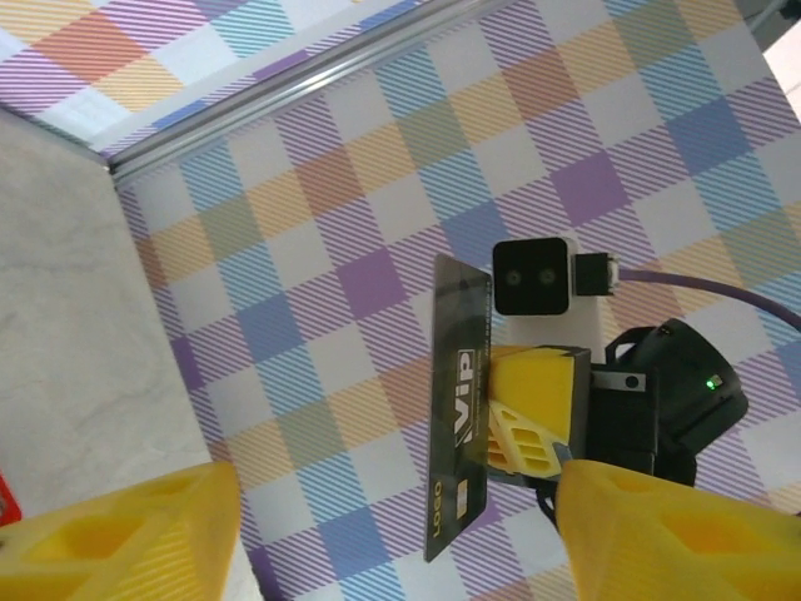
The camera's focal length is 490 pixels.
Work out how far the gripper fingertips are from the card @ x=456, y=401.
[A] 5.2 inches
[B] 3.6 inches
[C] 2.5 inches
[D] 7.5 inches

[C]

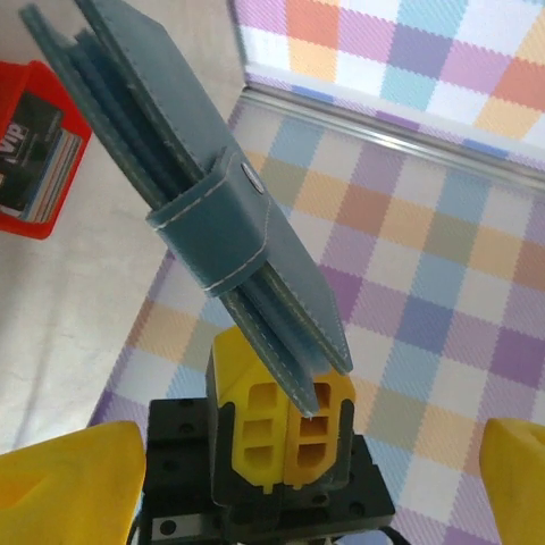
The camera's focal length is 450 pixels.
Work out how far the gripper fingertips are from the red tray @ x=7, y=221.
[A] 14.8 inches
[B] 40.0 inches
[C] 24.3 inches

[A]

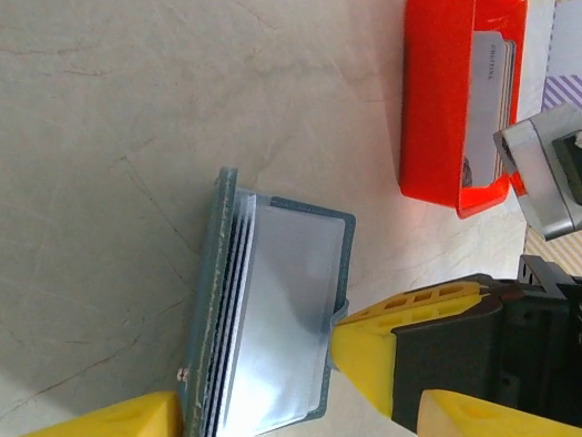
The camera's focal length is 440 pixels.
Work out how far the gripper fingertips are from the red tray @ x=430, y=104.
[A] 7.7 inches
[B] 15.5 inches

[A]

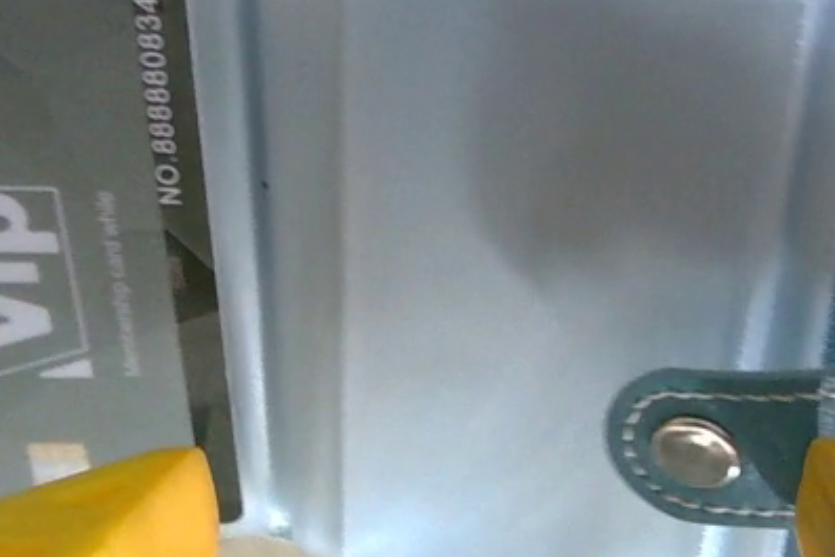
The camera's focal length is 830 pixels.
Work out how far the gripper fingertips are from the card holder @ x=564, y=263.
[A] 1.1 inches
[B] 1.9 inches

[A]

